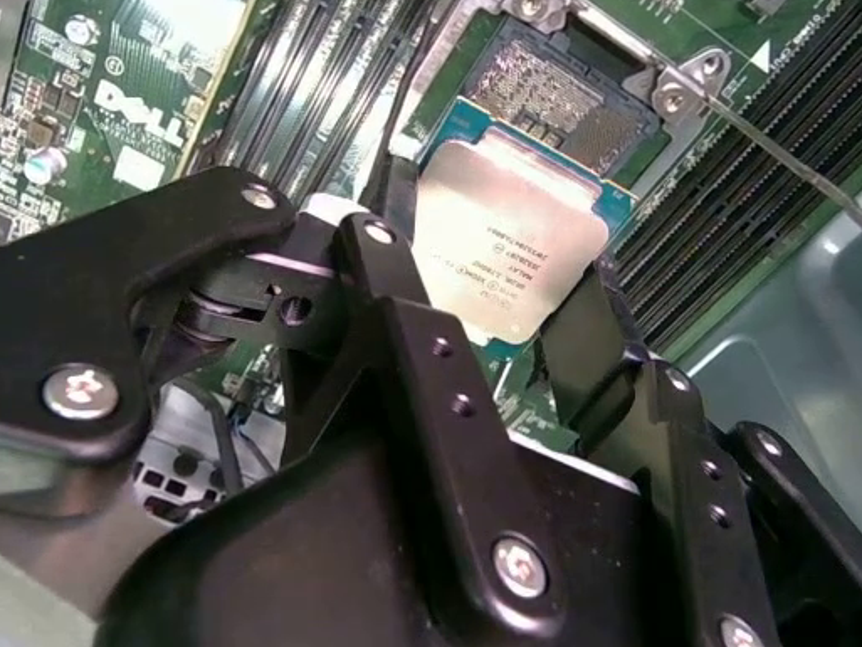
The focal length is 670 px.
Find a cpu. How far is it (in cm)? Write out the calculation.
Position in the image: (513, 241)
Edge pixels: (416, 180), (577, 279)
Apparent size = sqrt((577 - 416)^2 + (279 - 180)^2) = 189 px
True size: about 4.3 cm
Depth = focal length * true size / apparent size = 670 * 4.3 / 189 = 15.2 cm
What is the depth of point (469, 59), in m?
0.178
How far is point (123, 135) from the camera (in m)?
0.196
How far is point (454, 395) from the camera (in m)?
0.078
